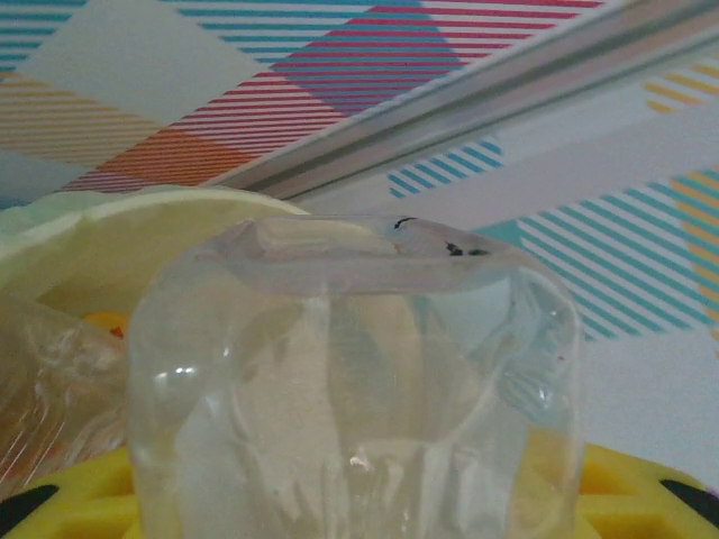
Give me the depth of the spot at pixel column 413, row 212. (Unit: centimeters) 33.6 cm
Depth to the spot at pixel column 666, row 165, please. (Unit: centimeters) 25.7 cm
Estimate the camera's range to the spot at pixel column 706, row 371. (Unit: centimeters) 24.5 cm
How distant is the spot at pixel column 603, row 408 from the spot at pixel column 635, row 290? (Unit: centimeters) 7.5 cm
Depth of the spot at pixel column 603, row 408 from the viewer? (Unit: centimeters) 27.0 cm
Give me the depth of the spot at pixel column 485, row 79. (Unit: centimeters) 27.8 cm
